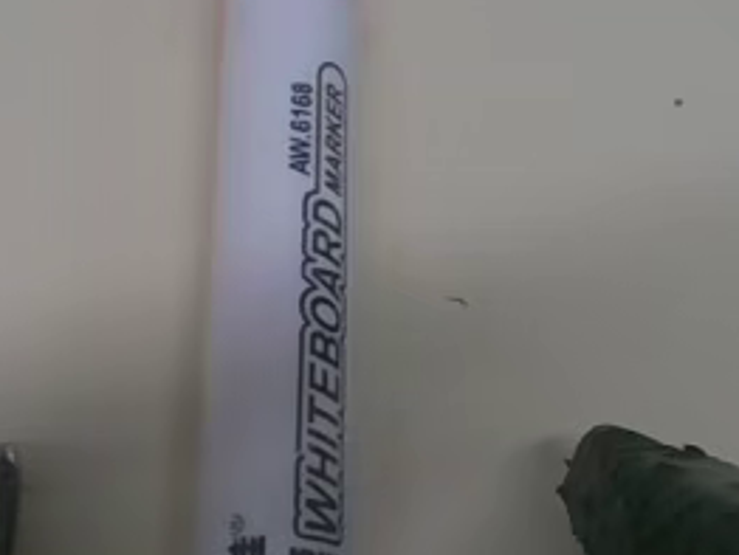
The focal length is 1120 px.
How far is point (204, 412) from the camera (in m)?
0.102
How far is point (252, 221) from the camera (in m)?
0.105
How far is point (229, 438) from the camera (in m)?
0.098
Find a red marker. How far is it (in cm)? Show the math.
Pixel: (277, 494)
Endpoints: (201, 480), (345, 485)
Apparent span = √((345 - 201)² + (485 - 480)²) = 144 px
True span ≈ 1.3 cm
Distance = focal length · true span / apparent span = 1120 · 1.3 / 144 = 10.1 cm
